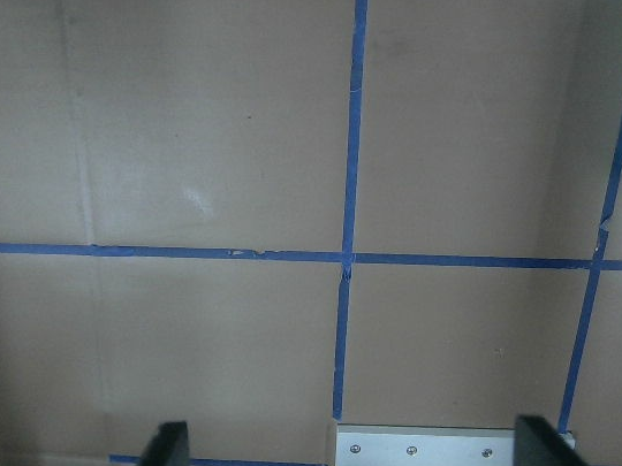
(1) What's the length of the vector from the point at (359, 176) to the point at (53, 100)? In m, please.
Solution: 0.281 m.
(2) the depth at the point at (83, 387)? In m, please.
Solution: 0.564 m.
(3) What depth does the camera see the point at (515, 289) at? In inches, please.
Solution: 20.2 in.
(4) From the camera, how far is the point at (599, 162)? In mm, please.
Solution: 473 mm.
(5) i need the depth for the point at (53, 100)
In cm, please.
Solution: 47.2 cm.
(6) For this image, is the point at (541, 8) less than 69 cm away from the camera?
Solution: Yep.
